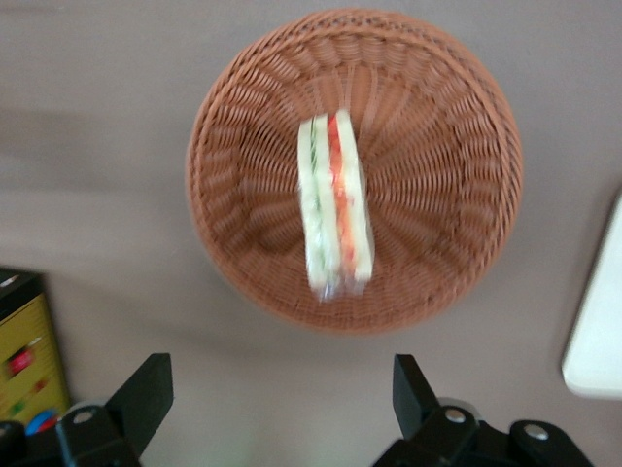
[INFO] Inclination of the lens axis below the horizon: 67°
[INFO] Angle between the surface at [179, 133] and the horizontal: 0°
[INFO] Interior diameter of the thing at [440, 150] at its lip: 27 centimeters
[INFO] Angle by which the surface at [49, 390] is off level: 89°
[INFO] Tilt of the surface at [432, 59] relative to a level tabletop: 64°
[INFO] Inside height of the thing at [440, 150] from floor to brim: 5 centimeters
